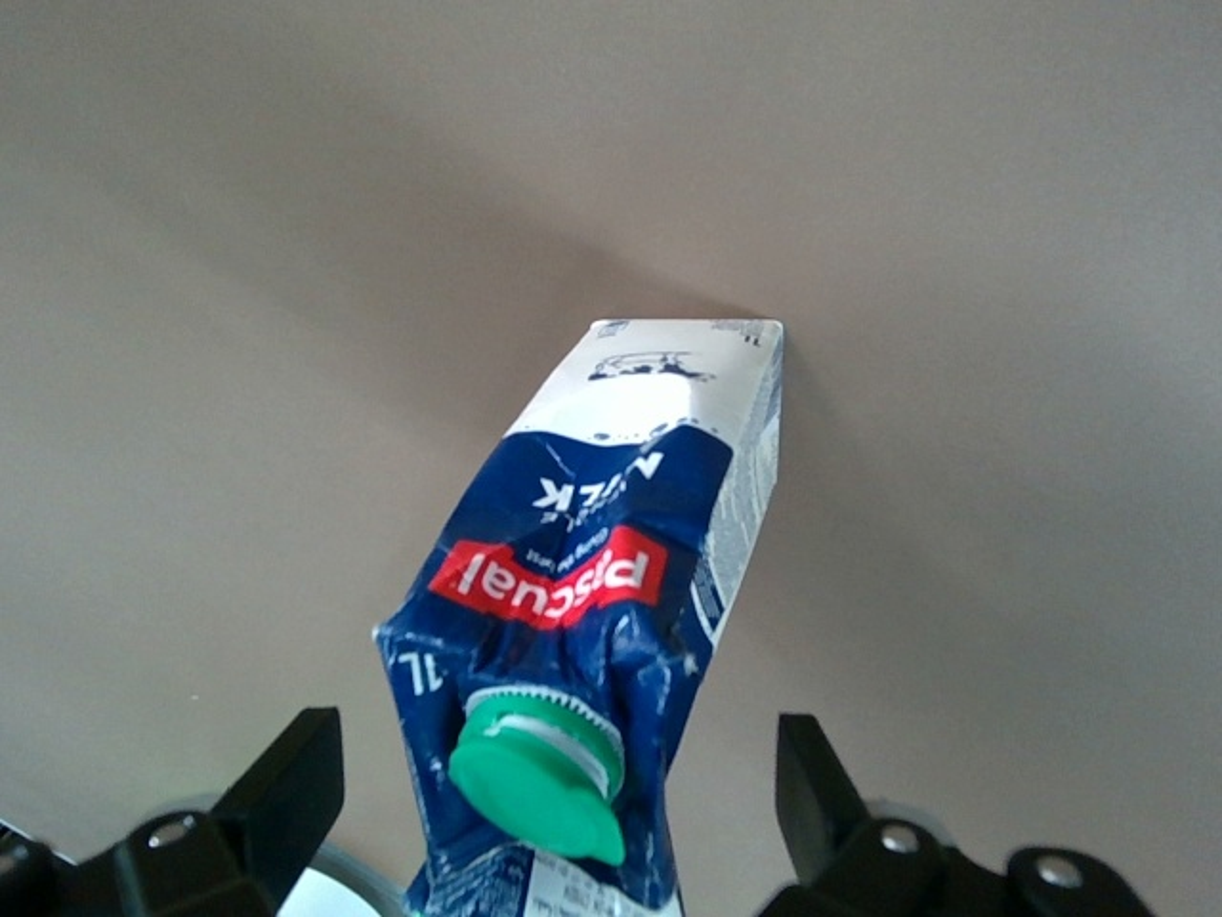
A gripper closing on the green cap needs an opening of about 3 cm.
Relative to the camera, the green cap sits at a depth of 12 cm.
